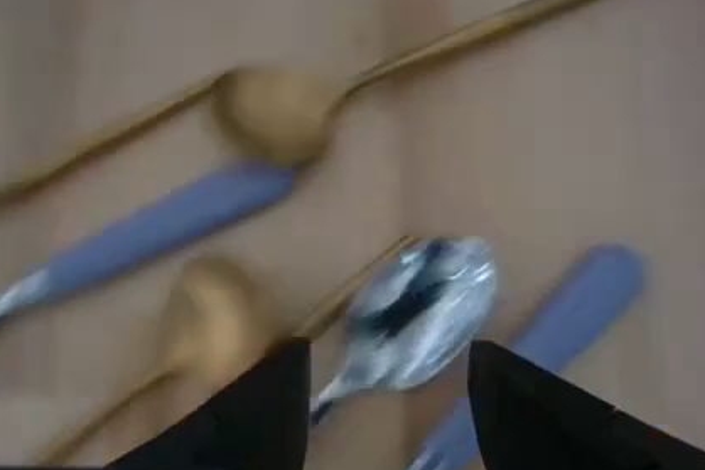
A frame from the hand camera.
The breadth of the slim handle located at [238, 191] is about sixteen millimetres.
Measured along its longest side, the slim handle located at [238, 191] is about eighty-four millimetres.
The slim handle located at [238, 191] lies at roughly one hundred seventy-seven millimetres from the camera.
